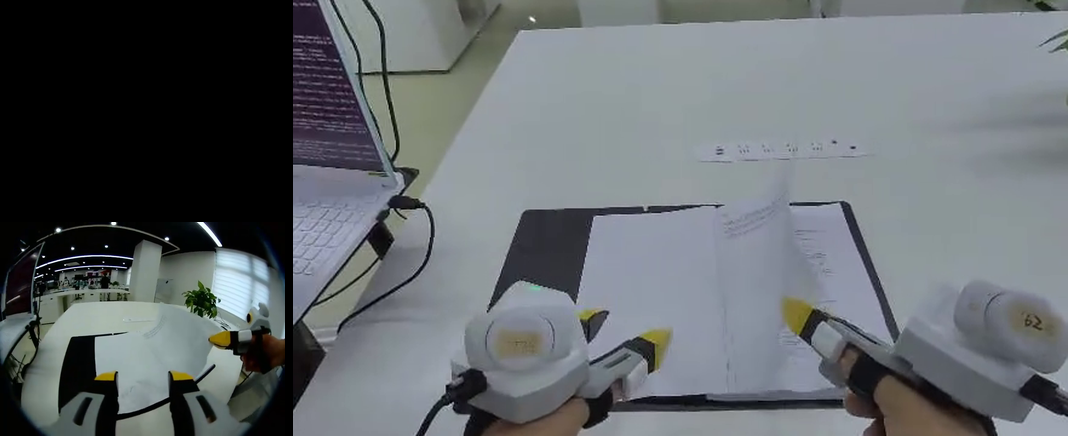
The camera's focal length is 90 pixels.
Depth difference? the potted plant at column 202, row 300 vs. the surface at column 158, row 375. ~0.50 m
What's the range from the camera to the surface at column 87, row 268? ~4.98 m
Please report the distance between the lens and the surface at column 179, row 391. ~0.06 m
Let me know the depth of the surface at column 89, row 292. ~1.83 m
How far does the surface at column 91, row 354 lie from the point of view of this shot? ~0.25 m
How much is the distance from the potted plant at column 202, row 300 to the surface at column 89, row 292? ~2.23 m
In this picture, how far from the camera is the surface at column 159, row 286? ~3.48 m
